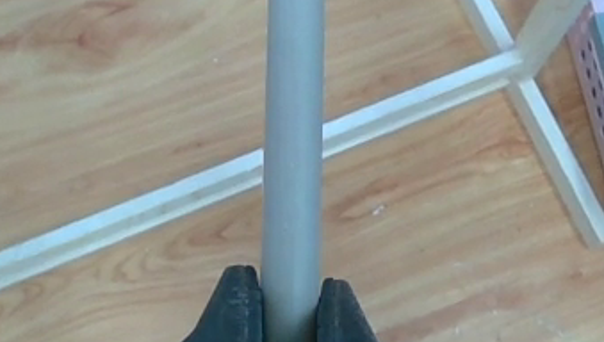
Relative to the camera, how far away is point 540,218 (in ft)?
1.765

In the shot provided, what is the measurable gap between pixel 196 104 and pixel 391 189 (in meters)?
0.152

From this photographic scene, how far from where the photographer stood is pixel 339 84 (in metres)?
0.566

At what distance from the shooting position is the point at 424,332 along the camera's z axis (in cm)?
51.3

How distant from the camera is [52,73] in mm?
563

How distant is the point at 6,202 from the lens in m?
0.534

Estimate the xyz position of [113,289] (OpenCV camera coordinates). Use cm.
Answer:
(-12.8, 8.0, 51.8)

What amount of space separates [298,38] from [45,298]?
1.421 feet

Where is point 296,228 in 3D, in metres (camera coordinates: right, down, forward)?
(-0.001, 0.010, 0.127)

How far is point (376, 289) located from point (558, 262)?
0.128 m

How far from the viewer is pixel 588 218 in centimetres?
52.0

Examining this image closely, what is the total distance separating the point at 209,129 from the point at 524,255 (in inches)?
9.39

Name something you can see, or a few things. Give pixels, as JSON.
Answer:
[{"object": "hanger", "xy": [296, 84]}]

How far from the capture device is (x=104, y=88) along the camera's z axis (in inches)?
22.09

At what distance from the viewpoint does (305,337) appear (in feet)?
0.406
